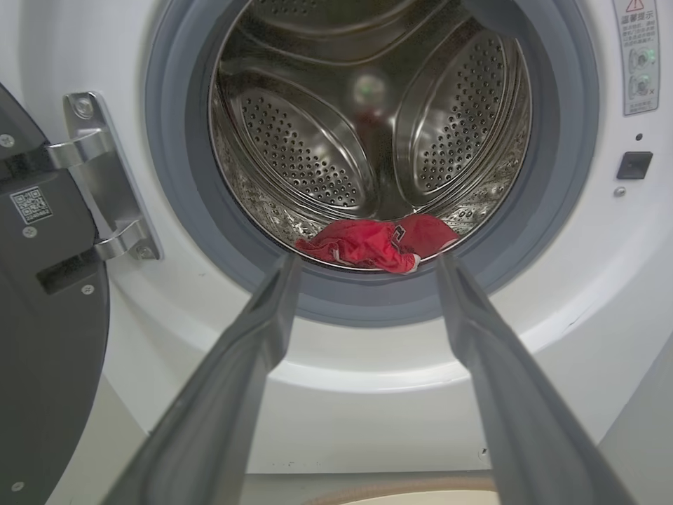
(1) What depth would a depth sensor at the camera report for the spot at pixel [392, 23]?
Solution: ~515mm
(2) Need depth of the spot at pixel [360, 167] from the camera.
Solution: ~656mm
(3) Give me the range from the camera to the spot at pixel [417, 398].
Solution: ~388mm
(4) Which one's nearer, the spot at pixel [100, 194] or the spot at pixel [288, 78]?
Solution: the spot at pixel [100, 194]
